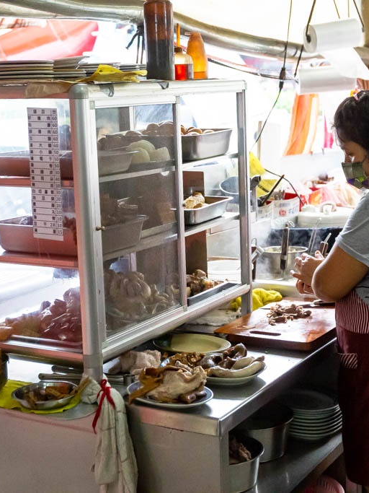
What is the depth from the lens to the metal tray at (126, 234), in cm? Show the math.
Opposite edges: (101, 233), (146, 218)
Physical size parallel to the image plane ≈ 16.3 cm
Size in pixels = √((146 − 101)² + (233 − 218)²) = 47 px
Focal length ≈ 720 px
Distance from the camera = focal length × physical size / size in pixels = 720 × 16.3 / 47 = 249.7 cm
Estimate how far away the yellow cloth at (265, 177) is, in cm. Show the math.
Opposite edges: (251, 151), (265, 195)
Physical size parallel to the image plane ≈ 28.8 cm
Size in pixels = √((265 − 251)² + (195 − 151)²) = 46 px
Distance from the camera = focal length × physical size / size in pixels = 720 × 28.8 / 46 = 450.8 cm
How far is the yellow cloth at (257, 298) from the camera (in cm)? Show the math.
Opposite edges: (230, 308), (279, 291)
Physical size parallel to the image plane ≈ 26.6 cm
Size in pixels = √((279 − 230)² + (308 − 291)²) = 52 px
Distance from the camera = focal length × physical size / size in pixels = 720 × 26.6 / 52 = 368.3 cm
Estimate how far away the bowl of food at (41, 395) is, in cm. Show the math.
Opposite edges: (11, 393), (77, 393)
Physical size parallel to the image plane ≈ 21.8 cm
Size in pixels = 77 − 11 = 66 px
Distance from the camera = focal length × physical size / size in pixels = 720 × 21.8 / 66 = 237.8 cm
